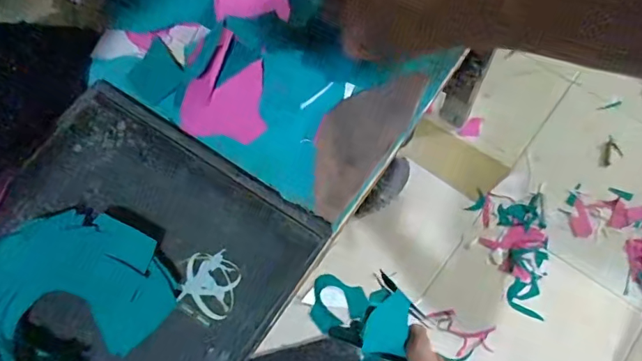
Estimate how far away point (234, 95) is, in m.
0.385
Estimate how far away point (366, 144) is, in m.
0.388
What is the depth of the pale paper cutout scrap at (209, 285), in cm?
34.2
